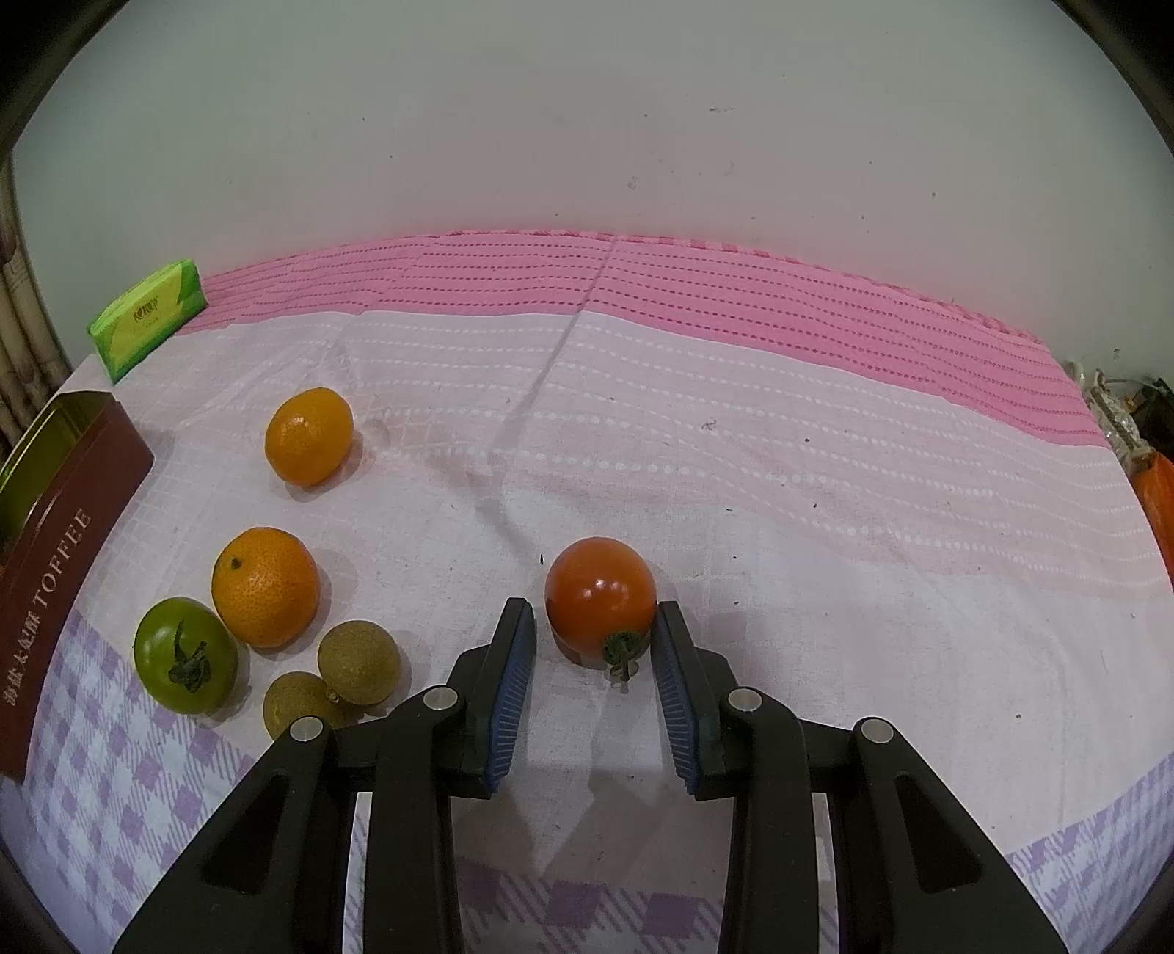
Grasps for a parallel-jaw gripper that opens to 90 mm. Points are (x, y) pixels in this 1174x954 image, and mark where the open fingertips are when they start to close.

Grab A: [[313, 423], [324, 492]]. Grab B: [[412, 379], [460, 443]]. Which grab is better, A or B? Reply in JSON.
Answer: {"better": "A", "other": "misses"}

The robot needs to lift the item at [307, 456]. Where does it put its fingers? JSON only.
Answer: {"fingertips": [[286, 500], [358, 413]]}

